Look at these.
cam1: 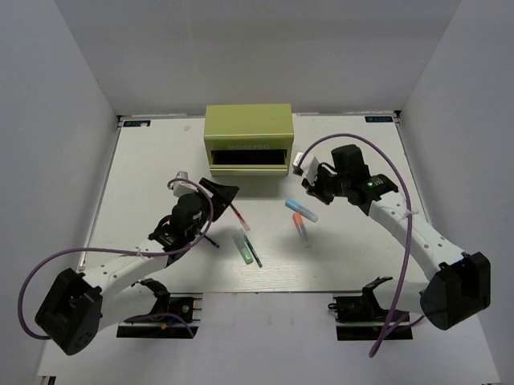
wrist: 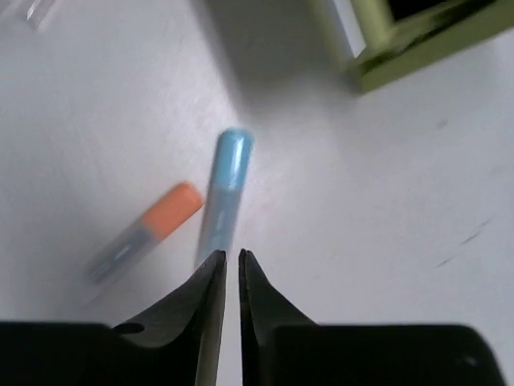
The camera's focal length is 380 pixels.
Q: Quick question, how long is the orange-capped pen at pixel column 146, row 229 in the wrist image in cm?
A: Estimated 10.3 centimetres.
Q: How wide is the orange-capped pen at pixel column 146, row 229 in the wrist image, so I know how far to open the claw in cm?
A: 2.4 centimetres, roughly.
